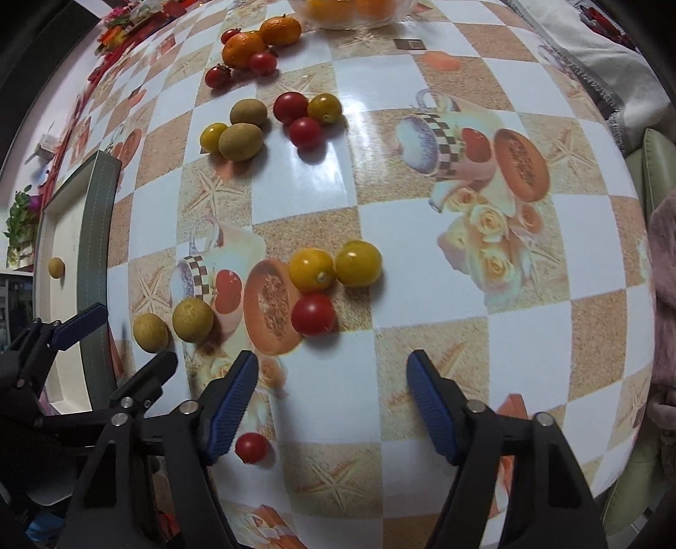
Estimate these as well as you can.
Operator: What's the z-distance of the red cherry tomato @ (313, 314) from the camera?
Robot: 119 mm.
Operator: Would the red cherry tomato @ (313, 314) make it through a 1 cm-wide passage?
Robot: nope
